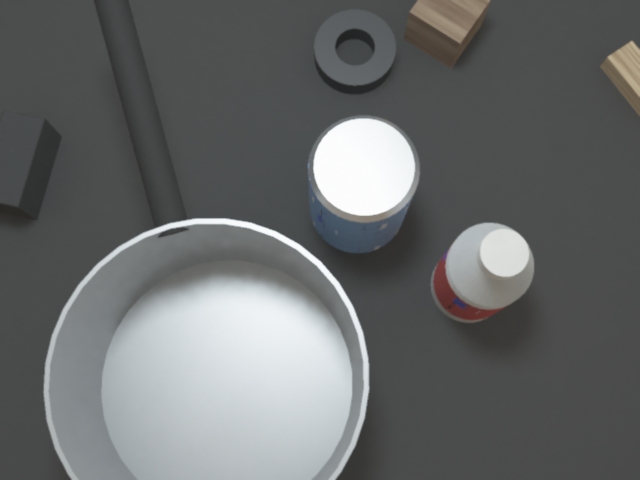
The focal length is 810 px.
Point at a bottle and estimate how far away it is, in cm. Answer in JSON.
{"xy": [482, 272], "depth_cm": 51.5}
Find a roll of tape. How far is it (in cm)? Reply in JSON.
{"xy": [358, 30], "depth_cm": 65.6}
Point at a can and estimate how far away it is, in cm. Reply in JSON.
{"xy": [361, 182], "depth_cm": 53.1}
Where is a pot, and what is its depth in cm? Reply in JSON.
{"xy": [200, 336], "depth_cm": 61.6}
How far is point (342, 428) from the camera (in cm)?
60.1
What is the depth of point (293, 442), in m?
0.599
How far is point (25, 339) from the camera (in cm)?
61.9
